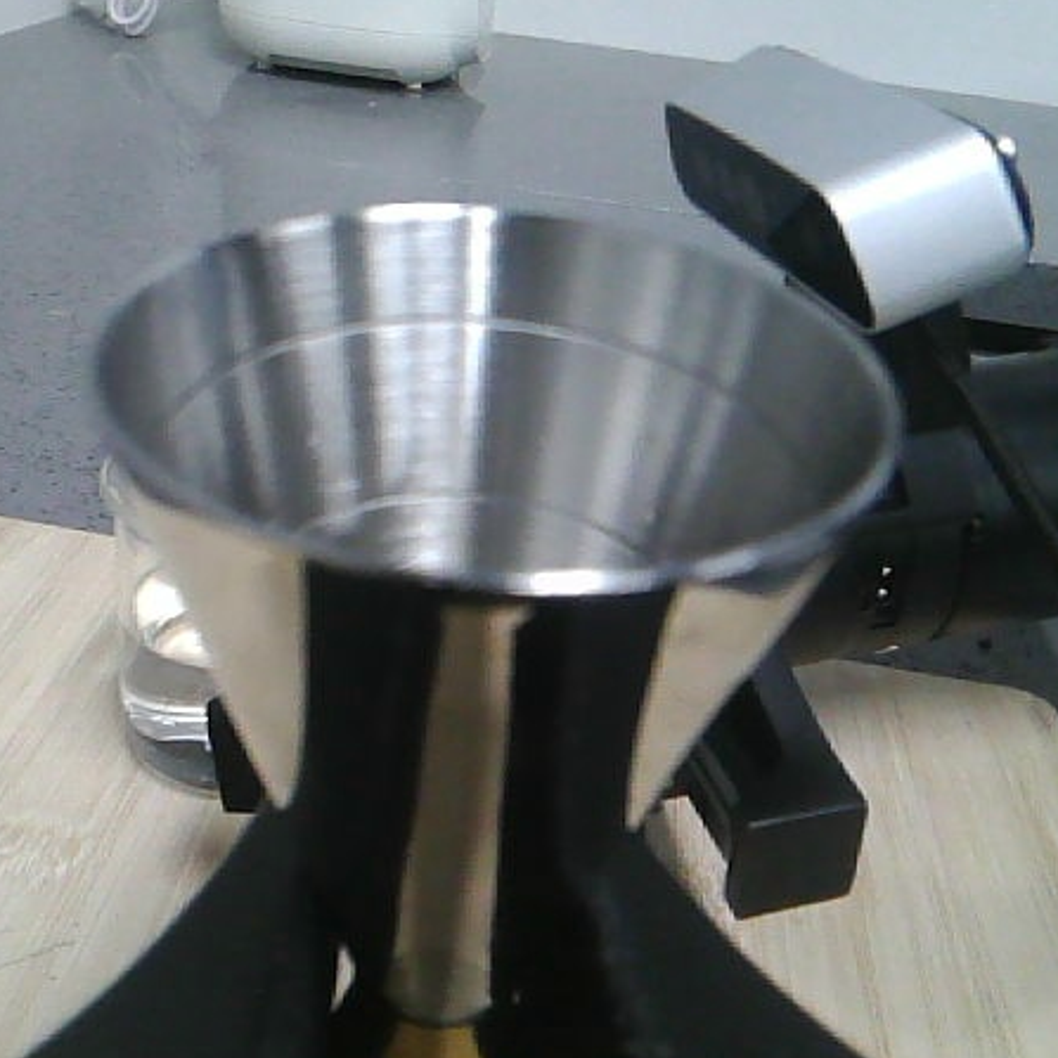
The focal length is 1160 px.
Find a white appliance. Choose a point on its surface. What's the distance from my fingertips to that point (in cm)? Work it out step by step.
Where the fingertips would meet: pixel (437, 838), depth ~ 11.6 cm
White appliance: pixel (360, 22), depth ~ 85.8 cm
Ahead = object depth - fingertip depth = 85.8 - 11.6 = 74.2 cm
Right of the fingertips ~ -5.8 cm
Down from the fingertips ~ -38.7 cm
Distance = sqrt(ahead**2 + right**2 + down**2) = sqrt(74.2**2 + (-5.8)**2 + (-38.7)**2) = 83.9 cm
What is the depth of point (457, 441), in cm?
11.0
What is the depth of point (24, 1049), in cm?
18.2
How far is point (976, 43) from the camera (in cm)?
106.3
